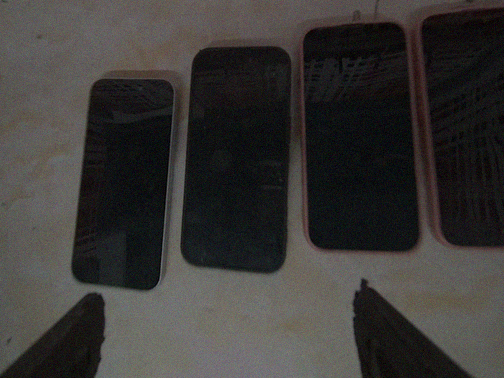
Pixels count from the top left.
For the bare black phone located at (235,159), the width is 7 centimetres.
